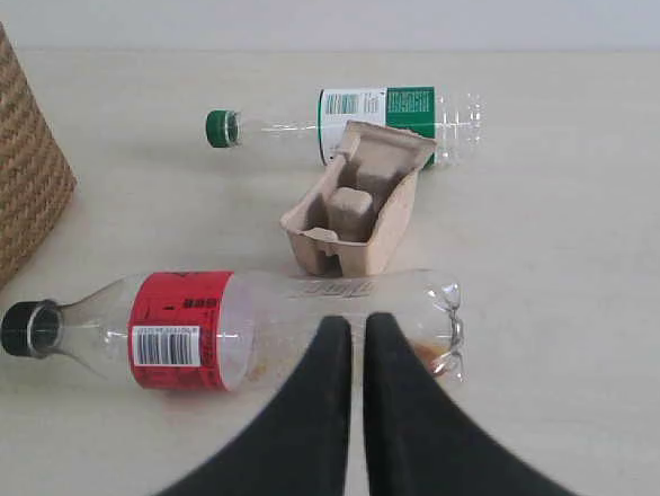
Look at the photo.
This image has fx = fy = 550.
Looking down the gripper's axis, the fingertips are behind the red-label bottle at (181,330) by thirteen centimetres.
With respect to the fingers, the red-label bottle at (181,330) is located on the left.
